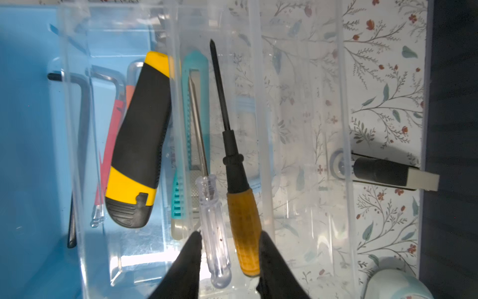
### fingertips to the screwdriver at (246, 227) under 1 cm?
nope

